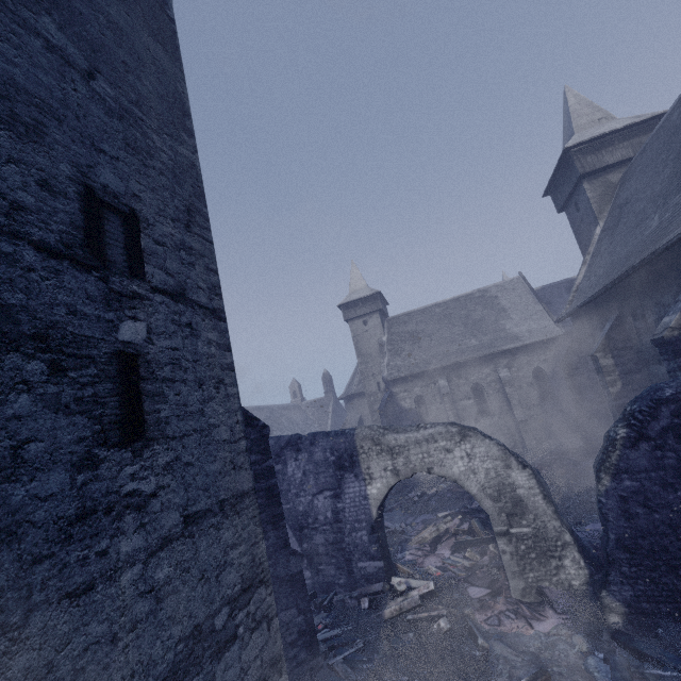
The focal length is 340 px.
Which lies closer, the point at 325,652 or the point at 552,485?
the point at 325,652

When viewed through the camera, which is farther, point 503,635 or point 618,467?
point 503,635

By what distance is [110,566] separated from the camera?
254 centimetres

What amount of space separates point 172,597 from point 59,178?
12.5 feet

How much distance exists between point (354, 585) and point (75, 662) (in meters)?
8.39

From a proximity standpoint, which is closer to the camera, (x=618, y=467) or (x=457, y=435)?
(x=618, y=467)

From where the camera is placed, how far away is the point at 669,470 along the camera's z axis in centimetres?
595

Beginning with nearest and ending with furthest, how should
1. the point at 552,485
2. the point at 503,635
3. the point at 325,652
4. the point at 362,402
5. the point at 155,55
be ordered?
the point at 155,55 → the point at 503,635 → the point at 325,652 → the point at 552,485 → the point at 362,402

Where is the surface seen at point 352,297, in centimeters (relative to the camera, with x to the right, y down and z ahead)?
(117, -413, 3266)

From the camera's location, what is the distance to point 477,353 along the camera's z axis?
2569 centimetres

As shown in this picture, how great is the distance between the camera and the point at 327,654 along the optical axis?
721cm

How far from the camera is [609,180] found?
1709 centimetres

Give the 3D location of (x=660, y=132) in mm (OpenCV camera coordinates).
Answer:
(12399, -8066, 13203)

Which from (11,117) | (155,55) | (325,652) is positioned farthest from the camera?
(325,652)

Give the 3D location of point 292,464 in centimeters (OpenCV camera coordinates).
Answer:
(-145, 370, 1016)

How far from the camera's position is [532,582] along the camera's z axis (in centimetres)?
741

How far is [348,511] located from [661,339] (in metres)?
9.30

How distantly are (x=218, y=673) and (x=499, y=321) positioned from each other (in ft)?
92.1

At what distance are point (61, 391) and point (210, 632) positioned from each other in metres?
2.57

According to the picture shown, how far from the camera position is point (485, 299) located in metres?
29.4

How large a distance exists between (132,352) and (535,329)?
90.3ft

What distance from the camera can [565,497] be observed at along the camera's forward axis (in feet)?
42.5

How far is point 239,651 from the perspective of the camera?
11.2 ft
